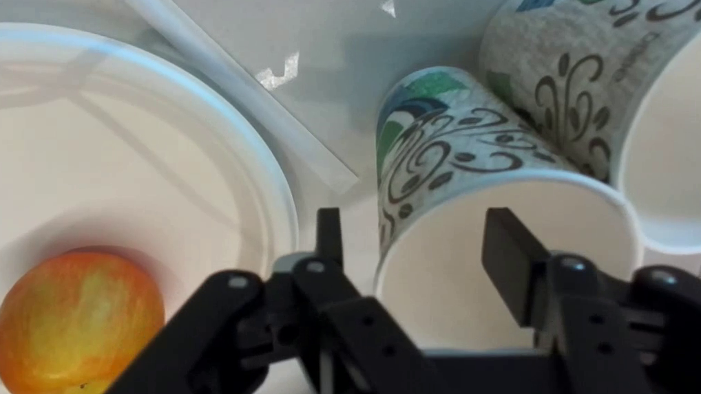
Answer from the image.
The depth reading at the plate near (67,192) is 241 mm.
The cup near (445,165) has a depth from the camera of 162 mm.
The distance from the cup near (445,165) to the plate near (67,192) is 187 mm.
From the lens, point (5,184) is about 232 mm away.
